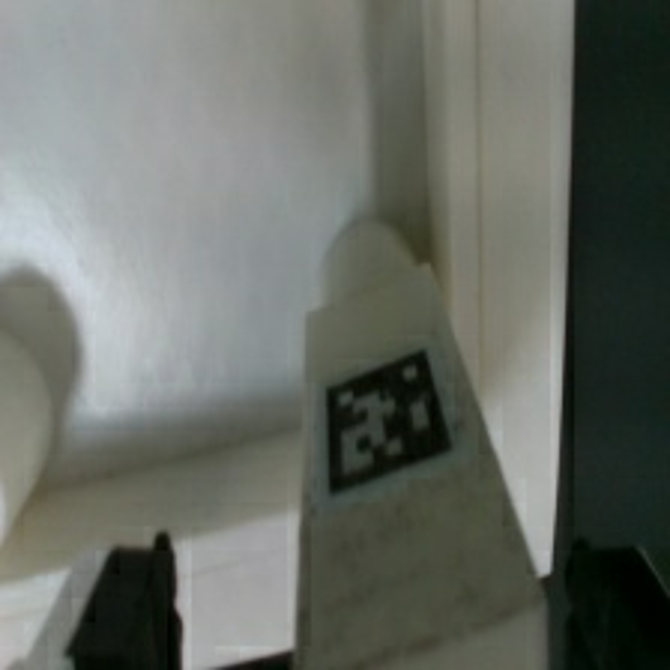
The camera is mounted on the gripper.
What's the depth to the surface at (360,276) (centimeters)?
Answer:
12.3 cm
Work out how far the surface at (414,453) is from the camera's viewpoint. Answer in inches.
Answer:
3.0 in
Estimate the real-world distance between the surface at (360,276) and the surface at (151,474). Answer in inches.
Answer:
3.0 in
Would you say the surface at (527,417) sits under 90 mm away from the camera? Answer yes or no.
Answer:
no
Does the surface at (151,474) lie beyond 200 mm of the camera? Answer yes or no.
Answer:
no
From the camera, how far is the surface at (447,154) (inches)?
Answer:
4.3 in
